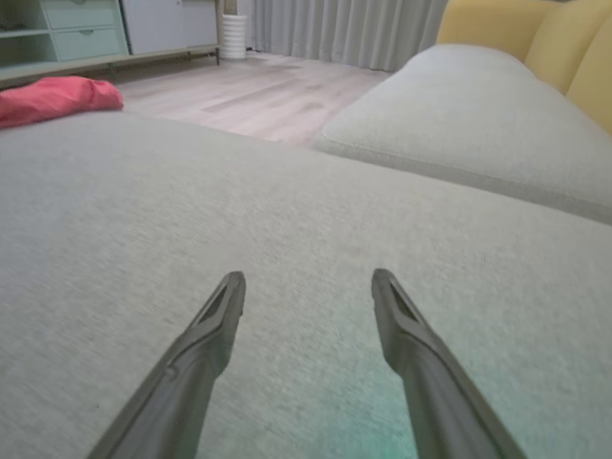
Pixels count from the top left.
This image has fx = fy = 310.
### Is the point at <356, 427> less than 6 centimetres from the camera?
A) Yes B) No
B

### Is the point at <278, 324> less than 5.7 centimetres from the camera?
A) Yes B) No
B

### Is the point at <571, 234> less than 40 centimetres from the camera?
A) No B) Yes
B

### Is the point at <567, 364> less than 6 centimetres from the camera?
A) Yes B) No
B

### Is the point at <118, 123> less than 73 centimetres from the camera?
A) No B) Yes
B

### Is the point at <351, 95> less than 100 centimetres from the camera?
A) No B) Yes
A

